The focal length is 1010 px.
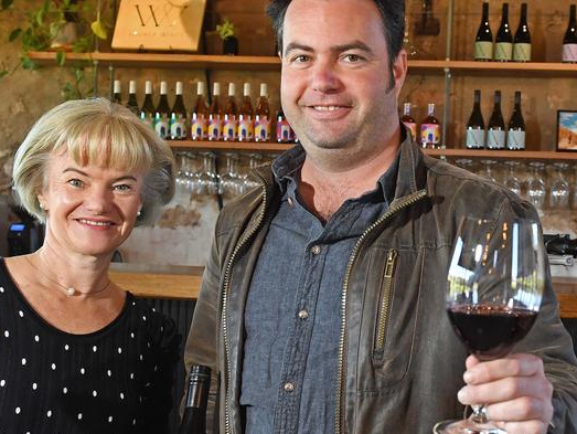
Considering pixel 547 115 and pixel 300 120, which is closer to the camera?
pixel 300 120

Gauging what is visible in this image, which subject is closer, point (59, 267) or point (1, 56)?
point (59, 267)

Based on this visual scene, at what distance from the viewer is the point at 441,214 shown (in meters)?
1.53

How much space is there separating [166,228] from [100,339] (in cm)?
374

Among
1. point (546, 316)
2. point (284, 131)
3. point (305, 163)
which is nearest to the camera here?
point (546, 316)

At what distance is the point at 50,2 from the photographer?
5.46 m

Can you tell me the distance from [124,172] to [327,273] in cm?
50

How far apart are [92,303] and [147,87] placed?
132 inches

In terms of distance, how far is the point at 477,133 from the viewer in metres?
4.94

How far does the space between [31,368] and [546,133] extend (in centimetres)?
387

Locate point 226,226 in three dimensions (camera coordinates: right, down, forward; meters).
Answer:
(-0.10, 0.02, 1.71)

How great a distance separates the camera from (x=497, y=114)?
508 cm

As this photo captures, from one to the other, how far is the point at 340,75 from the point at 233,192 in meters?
3.77

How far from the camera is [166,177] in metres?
2.01

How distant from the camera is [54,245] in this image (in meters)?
1.90

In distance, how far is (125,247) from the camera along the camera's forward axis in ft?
18.4

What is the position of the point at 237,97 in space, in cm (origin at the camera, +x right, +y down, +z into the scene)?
(-27, -64, 540)

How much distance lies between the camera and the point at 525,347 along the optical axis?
1.40 meters

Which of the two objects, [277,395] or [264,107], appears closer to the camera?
[277,395]

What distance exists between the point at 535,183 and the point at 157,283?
2354 millimetres

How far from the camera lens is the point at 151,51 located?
17.1ft

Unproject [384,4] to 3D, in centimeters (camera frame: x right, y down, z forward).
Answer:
(16, -34, 164)

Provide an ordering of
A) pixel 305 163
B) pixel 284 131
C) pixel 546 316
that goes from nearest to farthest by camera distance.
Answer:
pixel 546 316, pixel 305 163, pixel 284 131
